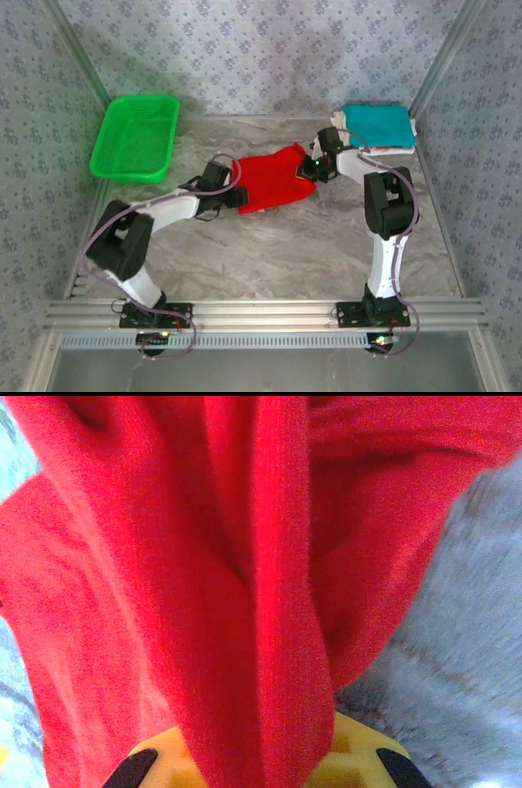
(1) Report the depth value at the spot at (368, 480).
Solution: 94mm
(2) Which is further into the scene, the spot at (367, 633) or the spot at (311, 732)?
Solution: The spot at (367, 633)
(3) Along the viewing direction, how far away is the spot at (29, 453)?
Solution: 216mm
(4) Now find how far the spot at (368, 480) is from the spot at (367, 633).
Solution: 46mm
